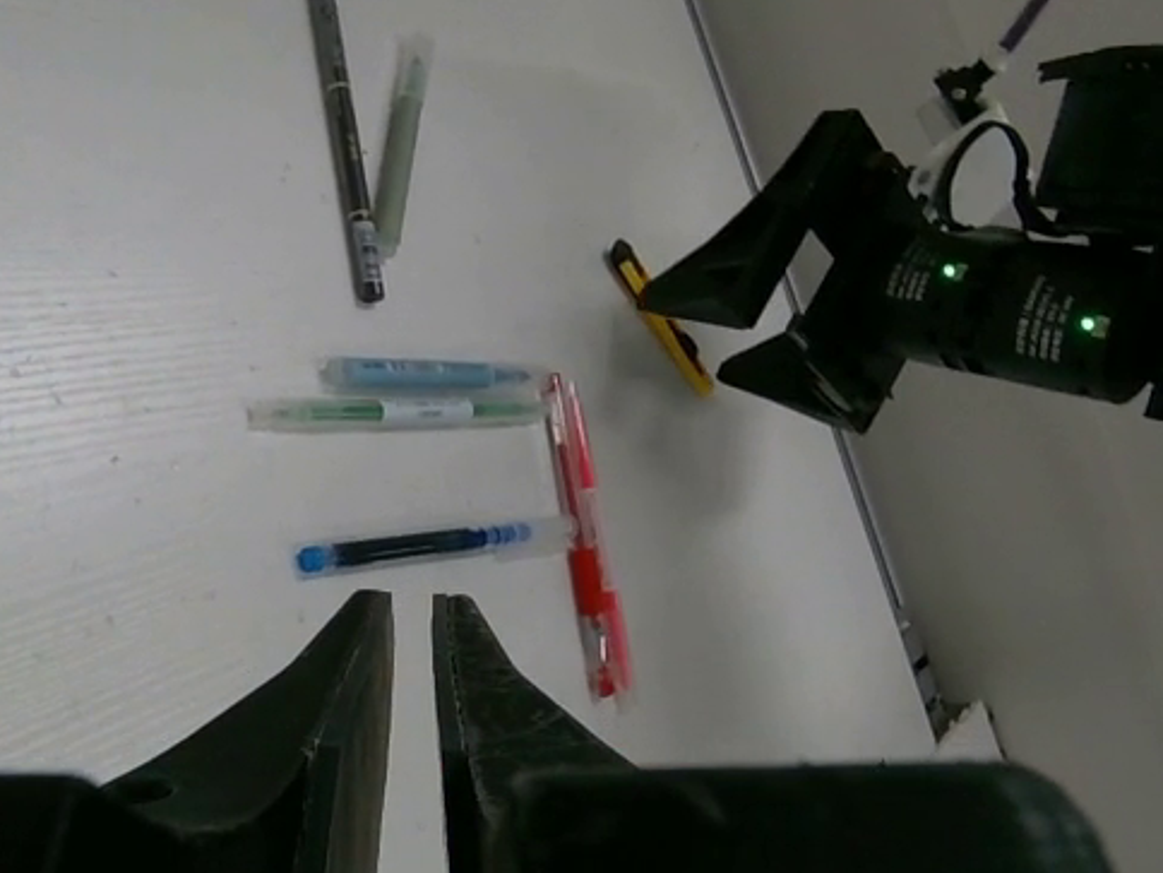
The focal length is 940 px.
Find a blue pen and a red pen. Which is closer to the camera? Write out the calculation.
Blue pen: at (347, 373), depth ~ 35.5 cm
Red pen: at (601, 626), depth ~ 42.1 cm
Depths: 35.5 < 42.1
Answer: blue pen
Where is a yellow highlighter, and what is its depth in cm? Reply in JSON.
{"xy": [623, 263], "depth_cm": 49.6}
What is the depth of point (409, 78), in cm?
42.4
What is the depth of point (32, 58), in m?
0.308
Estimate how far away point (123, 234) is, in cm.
31.6
